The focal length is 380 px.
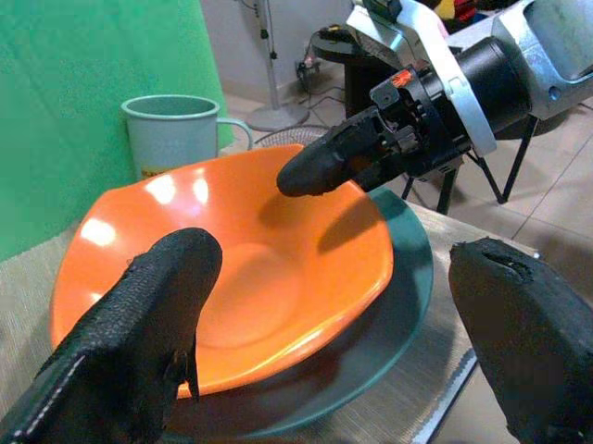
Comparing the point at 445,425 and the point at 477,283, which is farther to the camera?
the point at 445,425

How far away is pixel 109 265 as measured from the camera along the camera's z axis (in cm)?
24.0

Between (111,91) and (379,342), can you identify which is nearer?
(379,342)

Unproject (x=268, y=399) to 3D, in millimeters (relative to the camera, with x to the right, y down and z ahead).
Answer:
(-15, 84, 181)

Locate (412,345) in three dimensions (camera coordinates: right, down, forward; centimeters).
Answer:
(6.6, 7.2, 22.1)

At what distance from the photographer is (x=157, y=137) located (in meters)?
0.318

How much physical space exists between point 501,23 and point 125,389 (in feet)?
0.673

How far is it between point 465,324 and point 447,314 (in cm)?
15.2

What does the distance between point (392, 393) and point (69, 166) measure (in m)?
0.317

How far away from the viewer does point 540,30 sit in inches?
6.61

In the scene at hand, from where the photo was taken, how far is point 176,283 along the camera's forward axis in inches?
2.93

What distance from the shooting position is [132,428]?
0.208ft

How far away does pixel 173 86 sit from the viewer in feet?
1.244

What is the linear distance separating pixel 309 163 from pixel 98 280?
0.142 metres

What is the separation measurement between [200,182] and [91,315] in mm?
241

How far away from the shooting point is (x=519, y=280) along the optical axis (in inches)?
2.92

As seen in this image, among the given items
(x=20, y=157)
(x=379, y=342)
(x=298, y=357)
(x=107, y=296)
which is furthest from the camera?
(x=20, y=157)

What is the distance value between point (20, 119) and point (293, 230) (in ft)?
0.770

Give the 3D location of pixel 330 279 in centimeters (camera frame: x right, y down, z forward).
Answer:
(1.8, 3.4, 22.6)

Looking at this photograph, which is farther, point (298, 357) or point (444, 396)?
point (444, 396)

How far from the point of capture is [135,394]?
63mm

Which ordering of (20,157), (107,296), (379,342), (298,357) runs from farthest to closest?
(20,157), (379,342), (298,357), (107,296)

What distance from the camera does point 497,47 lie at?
0.597 ft
